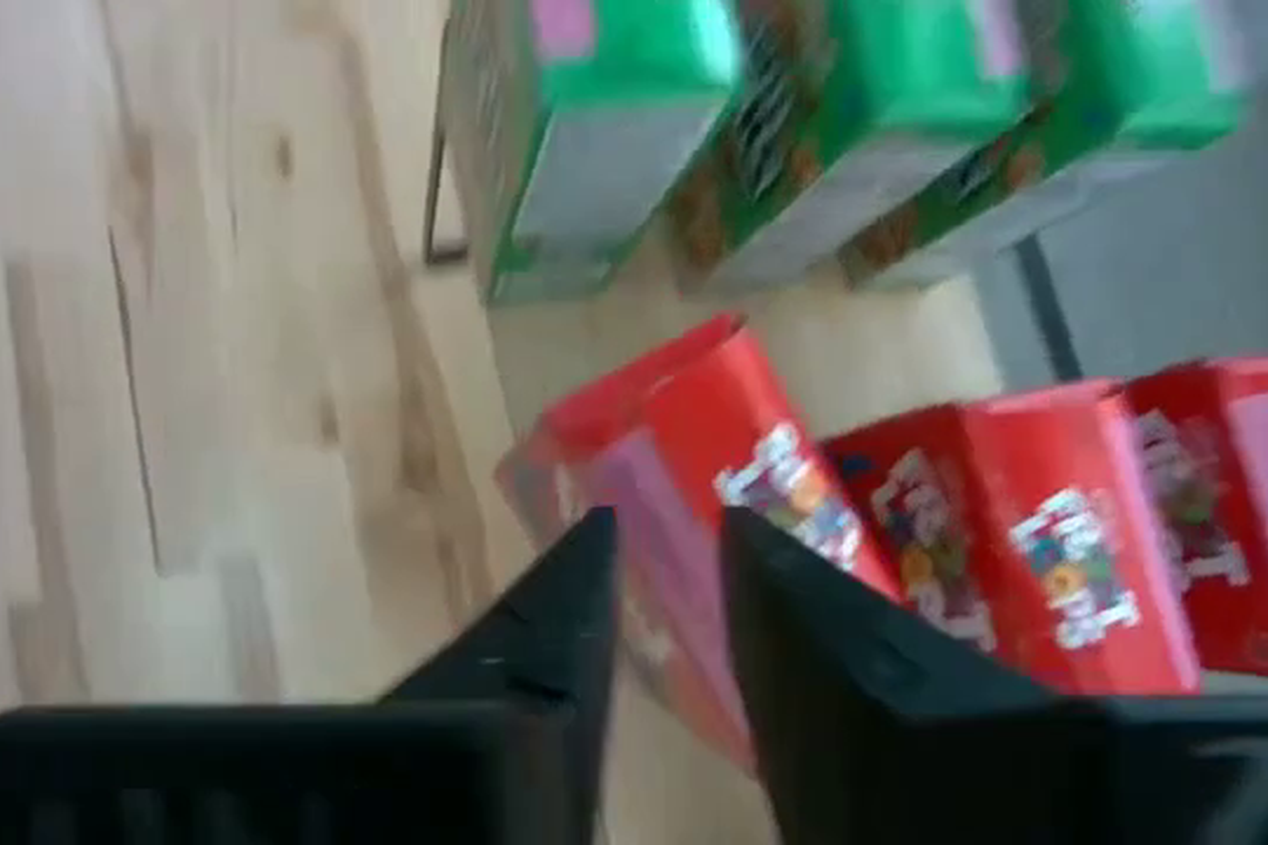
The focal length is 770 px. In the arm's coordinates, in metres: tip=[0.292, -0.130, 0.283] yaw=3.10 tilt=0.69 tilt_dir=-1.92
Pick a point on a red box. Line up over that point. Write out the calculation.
Red box: at (672, 442)
Going straight down, the gripper lands at: (650, 564)
Error right in the image ≈ 0.002 m
Error up in the image ≈ 0.020 m
Image right, in the arm's axes = (cos(yaw), sin(yaw)) = (cos(3.10), sin(3.10)) = (-0.999, 0.042)
Image up, in the arm's axes = (-sin(yaw), cos(yaw)) = (-0.042, -0.999)
Move = error right * image right + error up * image up = 0.002 * (-0.999, 0.042) + 0.020 * (-0.042, -0.999) = (-0.003, -0.020) m
Target = tip + move = (0.292, -0.130) + (-0.003, -0.020) = (0.289, -0.150) m
Distance to move = sqrt((-0.003)^2 + (-0.020)^2) = 0.02022 m
Lined up to begin with (within 0.02 m)? 0.02022 >= 0.02, so no
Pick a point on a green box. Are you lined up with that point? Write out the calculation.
Green box: at (588, 83)
Going straight down, the gripper lands at: (650, 564)
Error right in the image ≈ -0.013 m
Error up in the image ≈ 0.088 m
Image right, in the arm's axes = (cos(yaw), sin(yaw)) = (cos(3.10), sin(3.10)) = (-0.999, 0.042)
Image up, in the arm's axes = (-sin(yaw), cos(yaw)) = (-0.042, -0.999)
Move = error right * image right + error up * image up = -0.013 * (-0.999, 0.042) + 0.088 * (-0.042, -0.999) = (0.009, -0.088) m
Target = tip + move = (0.292, -0.130) + (0.009, -0.088) = (0.301, -0.218) m
Distance to move = sqrt(0.009^2 + (-0.088)^2) = 0.088 m
Lined up (within 0.02 m)? 0.088 >= 0.02, so no
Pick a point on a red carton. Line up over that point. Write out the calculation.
Red carton: at (1252, 435)
Going straight down, the gripper lands at: (650, 564)
Error right in the image ≈ 0.144 m
Error up in the image ≈ 0.033 m
Image right, in the arm's axes = (cos(yaw), sin(yaw)) = (cos(3.10), sin(3.10)) = (-0.999, 0.042)
Image up, in the arm's axes = (-sin(yaw), cos(yaw)) = (-0.042, -0.999)
Move = error right * image right + error up * image up = 0.144 * (-0.999, 0.042) + 0.033 * (-0.042, -0.999) = (-0.145, -0.027) m
Target = tip + move = (0.292, -0.130) + (-0.145, -0.027) = (0.147, -0.157) m
Distance to move = sqrt((-0.145)^2 + (-0.027)^2) = 0.147 m
Lined up to begin with (within 0.02 m)? 0.147 >= 0.02, so no
